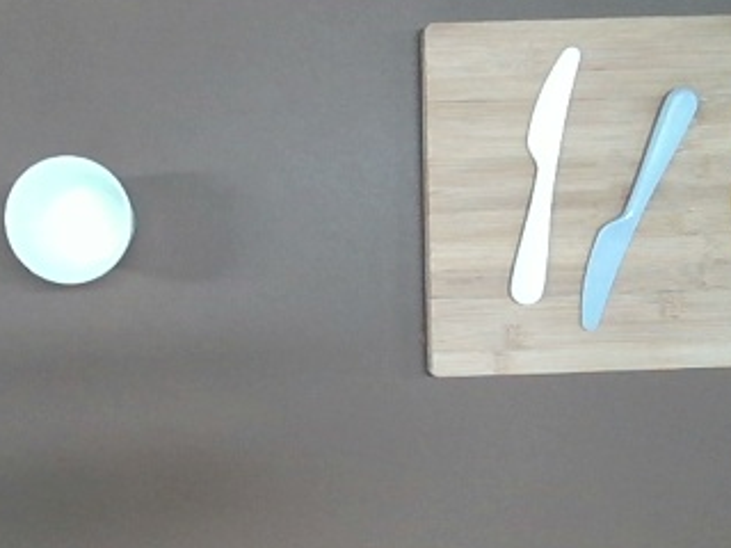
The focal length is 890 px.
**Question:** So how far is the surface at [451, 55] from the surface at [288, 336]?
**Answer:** About 219 millimetres.

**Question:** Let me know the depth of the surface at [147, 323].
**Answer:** About 608 millimetres.

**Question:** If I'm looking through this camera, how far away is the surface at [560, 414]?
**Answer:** About 638 millimetres.

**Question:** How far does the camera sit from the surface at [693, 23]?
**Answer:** About 625 millimetres.

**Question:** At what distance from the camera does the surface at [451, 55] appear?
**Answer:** About 609 millimetres.

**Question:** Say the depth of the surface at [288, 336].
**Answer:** About 617 millimetres.

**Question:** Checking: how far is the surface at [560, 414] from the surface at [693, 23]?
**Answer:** About 280 millimetres.

